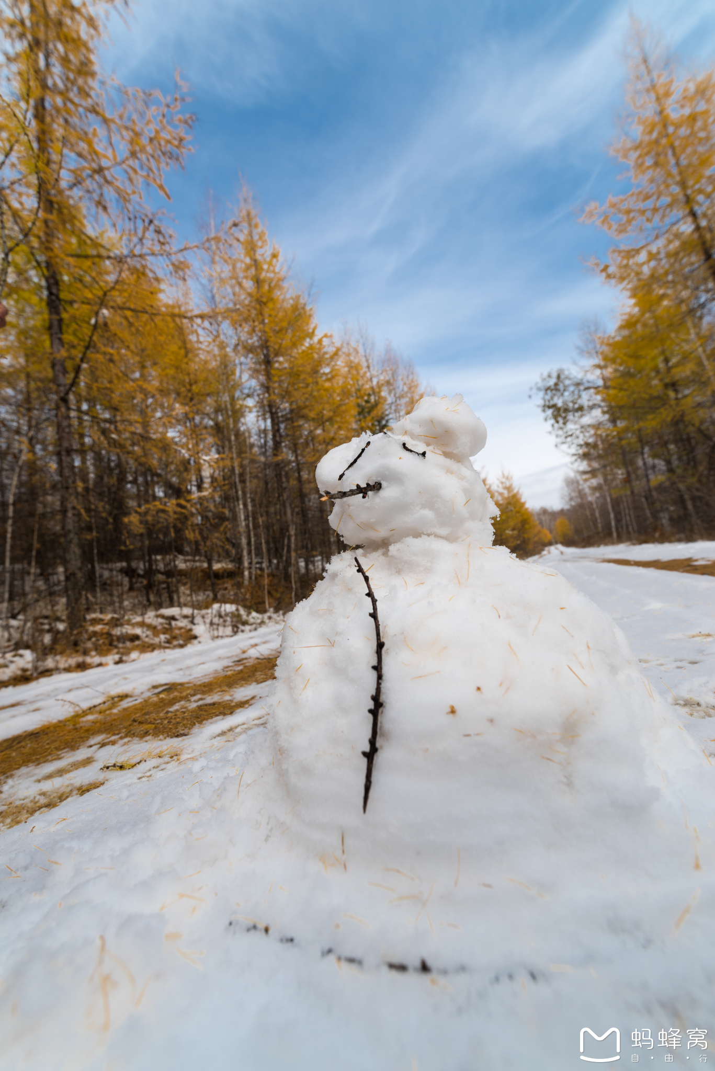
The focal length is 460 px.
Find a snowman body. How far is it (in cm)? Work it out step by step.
Location: (461, 679)
Edge pixels: (324, 460), (586, 872)
Size in pixels = sqrt((586 - 324)^2 + (872 - 460)^2) = 488 px
True size ≈ 47.6 cm
Distance = focal length * true size / size in pixels = 460 * 47.6 / 488 = 44.9 cm
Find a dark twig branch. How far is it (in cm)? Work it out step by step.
Location: (378, 686)
Edge pixels: (359, 562), (363, 813)
Size in pixels = sqrt((363 - 359)^2 + (813 - 562)^2) = 251 px
True size ≈ 23.7 cm
Distance = focal length * true size / size in pixels = 460 * 23.7 / 251 = 43.4 cm
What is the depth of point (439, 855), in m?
0.391
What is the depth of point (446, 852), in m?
0.389
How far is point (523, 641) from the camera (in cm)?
45.3
